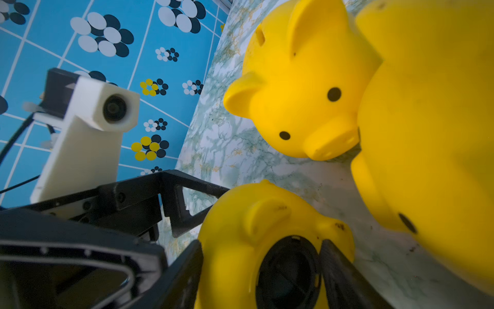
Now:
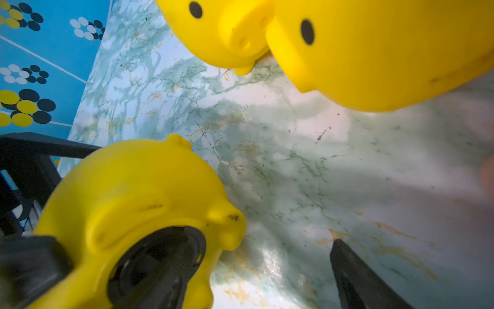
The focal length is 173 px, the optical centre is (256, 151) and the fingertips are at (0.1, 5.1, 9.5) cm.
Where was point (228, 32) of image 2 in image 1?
[312, 151]
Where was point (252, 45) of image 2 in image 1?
[332, 153]
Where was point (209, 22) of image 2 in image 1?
[295, 142]
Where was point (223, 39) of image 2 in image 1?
[306, 153]
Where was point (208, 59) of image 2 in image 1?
[287, 153]
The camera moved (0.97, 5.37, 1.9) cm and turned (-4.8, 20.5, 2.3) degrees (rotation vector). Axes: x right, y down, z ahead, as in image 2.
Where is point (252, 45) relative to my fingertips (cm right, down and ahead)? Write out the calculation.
Same point in image 1: (332, 153)
Lens distortion: small
Corrected for the turn = (332, 153) rotated by (4.8, -20.5, -2.3) degrees = (266, 137)
Shift in y = 137 − 45 = 92 px
Pixels from centre = 137 − 151 = -14 px
Depth = (focal length × move down − pixels from centre × move ahead) / shift = (173 × 5.37 − (-14) × 1.9) / 92 = (929.01 − (-26.6)) / 92 = 955.61 / 92 = 10.4 cm
Right of the camera ≈ -0.3 cm
Down from the camera ≈ -6.0 cm
From the fingertips = (right, down, depth) − fingertips = (-0.3, -6.0, 10.4) − (0.1, 5.1, 9.5) = (-0.4, -11.1, 0.9) cm
If I closed now, would that point be between the fingertips? no
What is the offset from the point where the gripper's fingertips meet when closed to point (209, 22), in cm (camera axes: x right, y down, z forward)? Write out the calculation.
Same point in image 1: (295, 142)
Lens distortion: small
Corrected for the turn = (295, 142) rotated by (4.8, -20.5, -2.3) degrees = (232, 127)
Shift in y = 127 − 22 = 105 px
Pixels from centre = 127 − 151 = -24 px
Depth = (focal length × move down − pixels from centre × move ahead) / shift = (173 × 5.37 − (-24) × 1.9) / 105 = (929.01 − (-45.6)) / 105 = 974.61 / 105 = 9.3 cm
Right of the camera ≈ -2.5 cm
Down from the camera ≈ -6.5 cm
From the fingertips = (right, down, depth) − fingertips = (-2.5, -6.5, 9.3) − (0.1, 5.1, 9.5) = (-2.6, -11.6, -0.2) cm
If I closed now, would that point be between the fingertips? no
